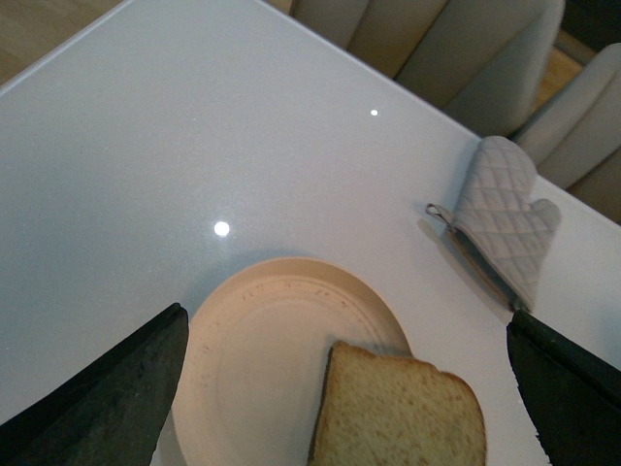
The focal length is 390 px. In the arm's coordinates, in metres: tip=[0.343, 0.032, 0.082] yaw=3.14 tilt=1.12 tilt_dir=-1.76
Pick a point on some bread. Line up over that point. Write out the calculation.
Bread: at (391, 410)
Where the gripper would land: (197, 420)
Error right in the image ~ 0.152 m
Error up in the image ~ 0.014 m
Image right, in the arm's axes = (cos(yaw), sin(yaw)) = (cos(3.14), sin(3.14)) = (-1.000, 0.002)
Image up, in the arm's axes = (-sin(yaw), cos(yaw)) = (-0.002, -1.000)
Move = error right * image right + error up * image up = 0.152 * (-1.000, 0.002) + 0.014 * (-0.002, -1.000) = (-0.152, -0.014) m
New position = tip + move = (0.343, 0.032) + (-0.152, -0.014) = (0.191, 0.018) m
Distance to move = sqrt((-0.152)**2 + (-0.014)**2) = 0.153 m
Lined up already (within 0.02 m)? 0.153 >= 0.02, so no
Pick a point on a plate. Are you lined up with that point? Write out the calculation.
Plate: at (264, 332)
Where the gripper would land: (197, 420)
Error right in the image ~ 0.049 m
Error up in the image ~ 0.077 m
Image right, in the arm's axes = (cos(yaw), sin(yaw)) = (cos(3.14), sin(3.14)) = (-1.000, 0.002)
Image up, in the arm's axes = (-sin(yaw), cos(yaw)) = (-0.002, -1.000)
Move = error right * image right + error up * image up = 0.049 * (-1.000, 0.002) + 0.077 * (-0.002, -1.000) = (-0.049, -0.077) m
New position = tip + move = (0.343, 0.032) + (-0.049, -0.077) = (0.294, -0.045) m
Distance to move = sqrt((-0.049)**2 + (-0.077)**2) = 0.091 m
Lined up (within 0.02 m)? 0.091 >= 0.02, so no
